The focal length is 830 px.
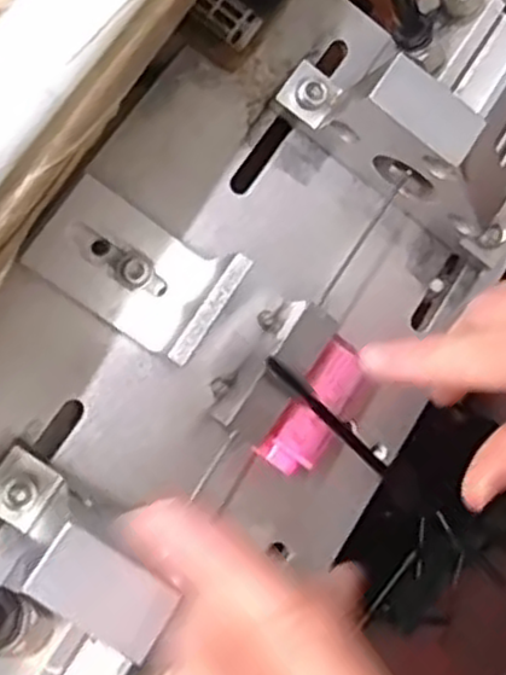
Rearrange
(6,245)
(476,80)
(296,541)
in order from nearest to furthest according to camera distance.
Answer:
1. (6,245)
2. (476,80)
3. (296,541)

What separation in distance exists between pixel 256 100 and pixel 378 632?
0.382m

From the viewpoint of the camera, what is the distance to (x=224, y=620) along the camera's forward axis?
0.659ft

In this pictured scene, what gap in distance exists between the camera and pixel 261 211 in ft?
1.026

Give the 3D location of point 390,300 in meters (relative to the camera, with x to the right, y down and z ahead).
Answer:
(0.054, -0.015, 0.327)

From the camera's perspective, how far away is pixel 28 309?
0.982 feet

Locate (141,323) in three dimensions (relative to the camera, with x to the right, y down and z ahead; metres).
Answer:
(-0.039, -0.006, 0.300)

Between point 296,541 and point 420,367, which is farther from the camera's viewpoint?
point 296,541

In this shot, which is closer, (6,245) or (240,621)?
(240,621)

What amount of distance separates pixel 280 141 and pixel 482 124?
85 millimetres

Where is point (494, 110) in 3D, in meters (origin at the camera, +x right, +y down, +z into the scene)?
(0.081, -0.075, 0.265)

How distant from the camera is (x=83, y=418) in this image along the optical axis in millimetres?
301

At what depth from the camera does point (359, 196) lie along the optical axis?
320 mm

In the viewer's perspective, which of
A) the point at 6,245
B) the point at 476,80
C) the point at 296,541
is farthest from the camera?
the point at 296,541

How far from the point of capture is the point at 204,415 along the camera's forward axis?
0.312 m

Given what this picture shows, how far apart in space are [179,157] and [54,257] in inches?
2.26

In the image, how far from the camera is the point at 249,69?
30.9cm

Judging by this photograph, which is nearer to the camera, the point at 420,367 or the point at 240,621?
the point at 240,621

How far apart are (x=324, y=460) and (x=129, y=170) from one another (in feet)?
0.426

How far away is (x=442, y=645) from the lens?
0.552 metres

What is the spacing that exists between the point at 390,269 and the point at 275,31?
0.342 feet

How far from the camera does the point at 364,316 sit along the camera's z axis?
0.322 m

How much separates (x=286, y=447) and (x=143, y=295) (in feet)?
0.236
